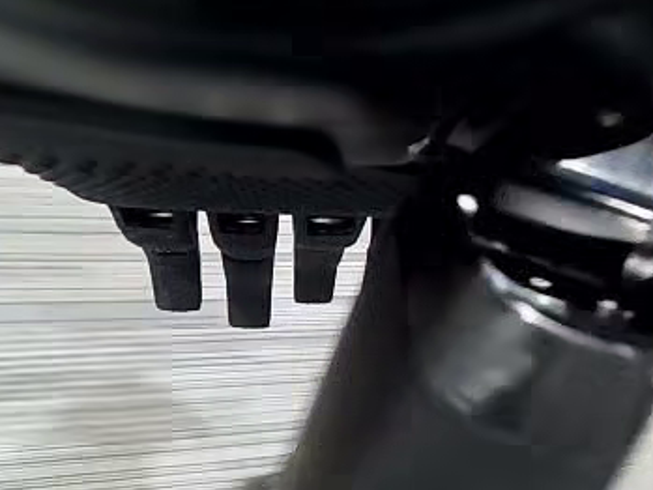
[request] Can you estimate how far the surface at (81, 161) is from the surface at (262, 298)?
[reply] about 0.127 meters
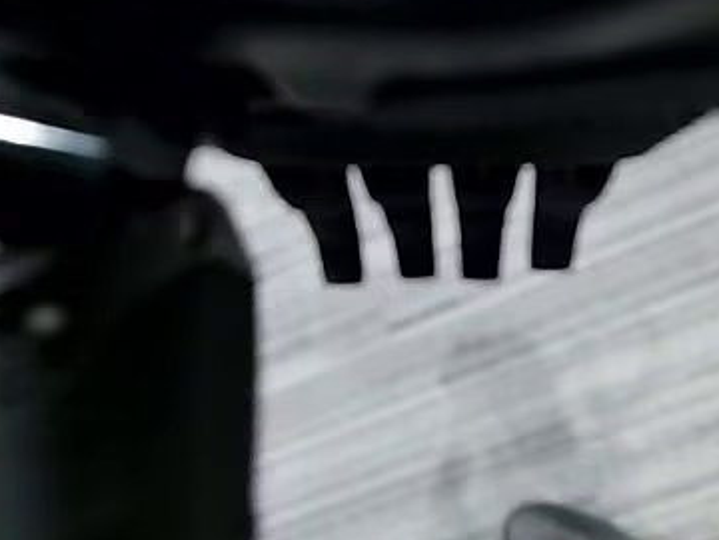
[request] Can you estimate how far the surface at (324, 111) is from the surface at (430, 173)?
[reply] about 0.043 meters
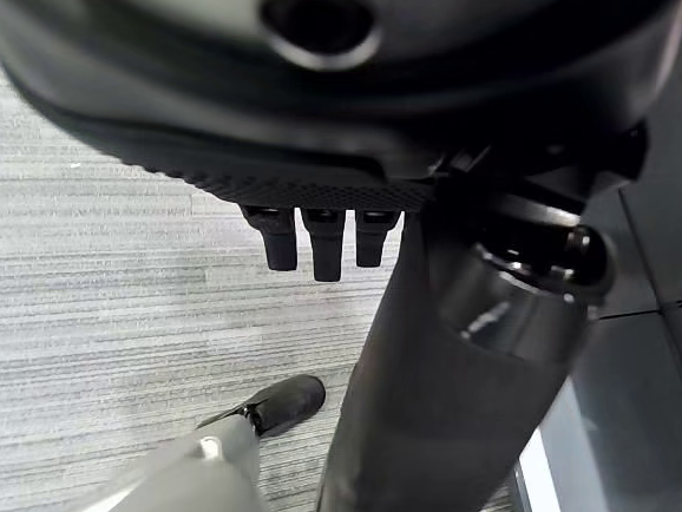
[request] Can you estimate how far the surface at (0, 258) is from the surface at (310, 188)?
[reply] about 0.674 meters
